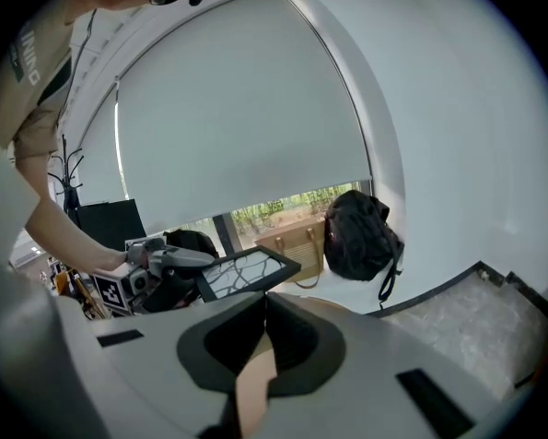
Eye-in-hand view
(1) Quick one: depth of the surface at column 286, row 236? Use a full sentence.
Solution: The distance between the lens and the surface at column 286, row 236 is 60.0 centimeters.
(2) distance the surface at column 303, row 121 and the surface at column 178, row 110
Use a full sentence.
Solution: The real-world distance between the surface at column 303, row 121 and the surface at column 178, row 110 is approximately 75.7 centimeters.
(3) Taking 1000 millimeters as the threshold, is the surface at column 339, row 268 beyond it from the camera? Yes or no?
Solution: No
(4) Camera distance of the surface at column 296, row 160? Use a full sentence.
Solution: The surface at column 296, row 160 lies at roughly 64.0 centimeters from the camera.
